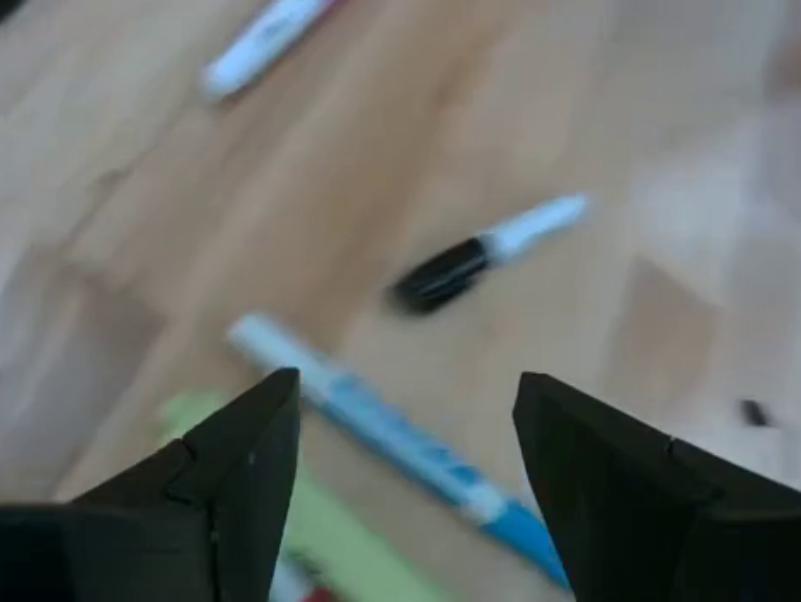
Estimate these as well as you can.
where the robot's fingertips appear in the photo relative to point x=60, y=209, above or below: below
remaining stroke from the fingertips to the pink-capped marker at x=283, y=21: 9.3 centimetres
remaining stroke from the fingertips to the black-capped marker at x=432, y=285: 6.1 centimetres
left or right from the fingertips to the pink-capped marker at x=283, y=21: left
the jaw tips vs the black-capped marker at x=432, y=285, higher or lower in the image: lower
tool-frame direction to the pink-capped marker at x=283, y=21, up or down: up
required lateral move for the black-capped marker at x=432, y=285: right
